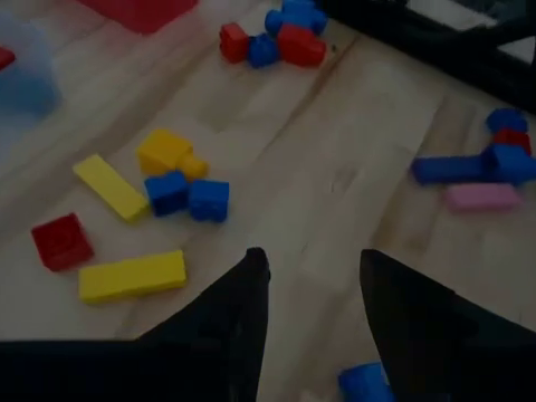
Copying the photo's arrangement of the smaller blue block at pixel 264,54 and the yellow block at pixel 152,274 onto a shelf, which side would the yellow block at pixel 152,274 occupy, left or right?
Left
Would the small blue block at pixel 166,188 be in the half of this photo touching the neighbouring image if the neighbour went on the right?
No
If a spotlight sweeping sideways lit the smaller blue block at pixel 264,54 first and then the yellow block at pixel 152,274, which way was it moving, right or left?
Left
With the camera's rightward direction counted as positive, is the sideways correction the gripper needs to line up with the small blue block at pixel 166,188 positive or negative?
Negative
